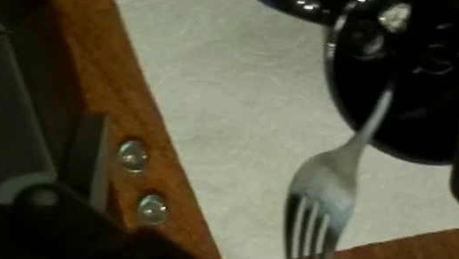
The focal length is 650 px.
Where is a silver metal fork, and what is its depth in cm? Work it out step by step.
Location: (328, 184)
Edges: (300, 166), (358, 186)
Apparent size = sqrt((358 - 300)^2 + (186 - 166)^2) = 61 px
Physical size: about 2.1 cm
Distance from the camera = focal length * physical size / apparent size = 650 * 2.1 / 61 = 22.4 cm
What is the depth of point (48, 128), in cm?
31.2
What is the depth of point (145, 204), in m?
0.377
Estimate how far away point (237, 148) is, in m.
0.358
